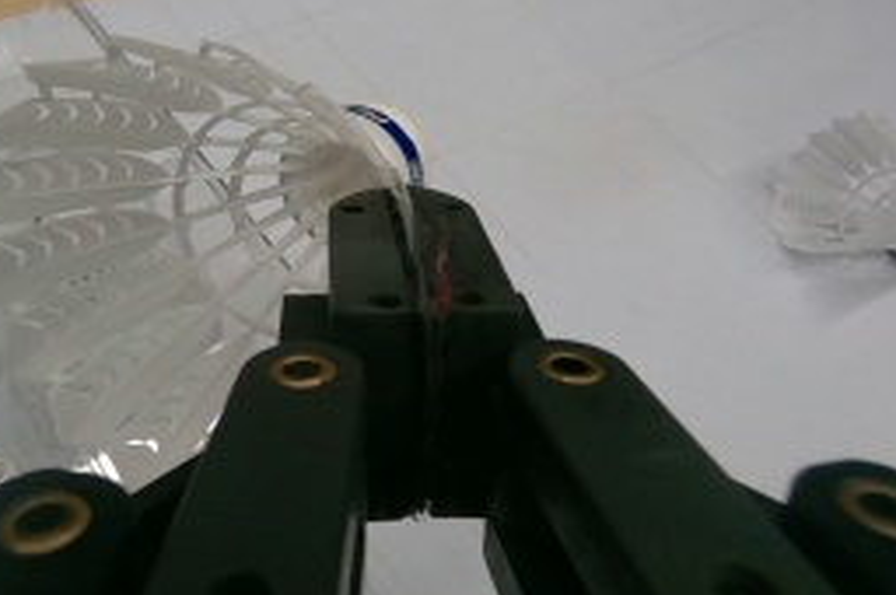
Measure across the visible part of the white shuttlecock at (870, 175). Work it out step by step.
Physical size: about 5.5 cm
Edge pixels: (865, 250), (874, 121)
Size in the image = sqrt((874 - 865)^2 + (250 - 121)^2) = 129 px
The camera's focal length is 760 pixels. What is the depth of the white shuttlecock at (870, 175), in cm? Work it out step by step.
Depth = focal length * physical size / size in the image = 760 * 5.5 / 129 = 32.4 cm
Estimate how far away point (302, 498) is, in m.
0.061
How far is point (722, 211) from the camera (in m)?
0.347
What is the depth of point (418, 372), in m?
0.089
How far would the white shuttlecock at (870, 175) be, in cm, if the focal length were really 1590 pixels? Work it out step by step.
Depth = focal length * physical size / size in the image = 1590 * 5.5 / 129 = 67.8 cm
